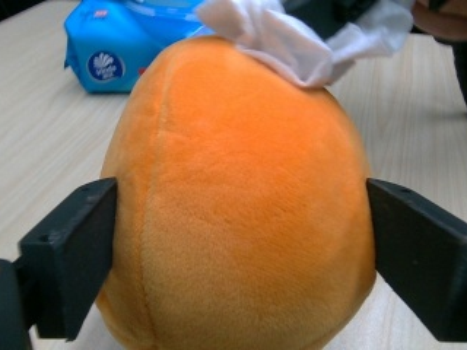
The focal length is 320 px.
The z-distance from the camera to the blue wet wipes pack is 10.8 in.
